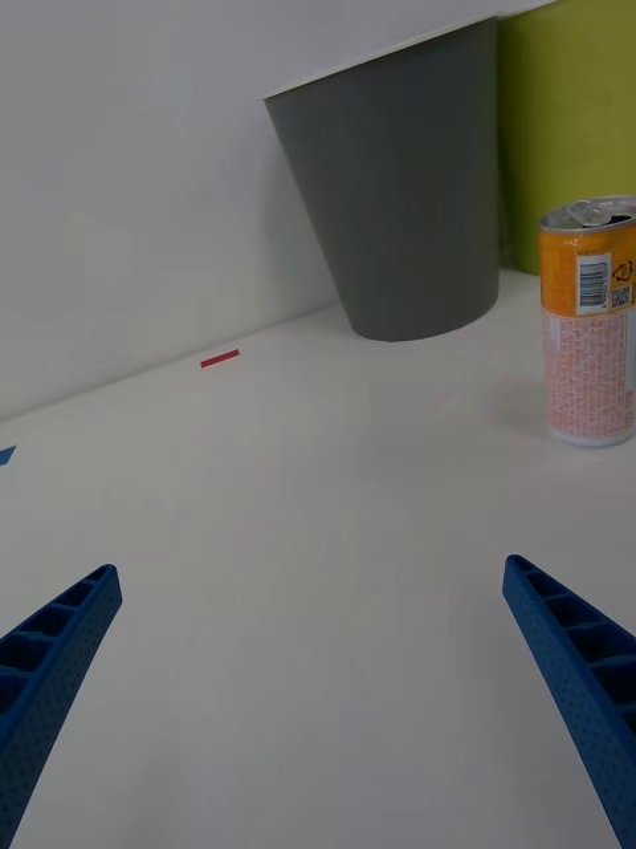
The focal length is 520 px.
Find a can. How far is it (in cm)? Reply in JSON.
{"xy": [588, 263], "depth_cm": 25.0}
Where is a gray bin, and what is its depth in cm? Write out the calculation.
Position in the image: (398, 181)
Edge pixels: (379, 58), (473, 320)
Size in the image = sqrt((473 - 379)^2 + (320 - 58)^2) = 278 px
True size ≈ 23.0 cm
Depth = focal length * true size / size in the image = 520 * 23.0 / 278 = 43.0 cm
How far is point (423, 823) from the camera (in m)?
0.18
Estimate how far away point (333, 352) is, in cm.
52.1
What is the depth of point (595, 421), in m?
0.30
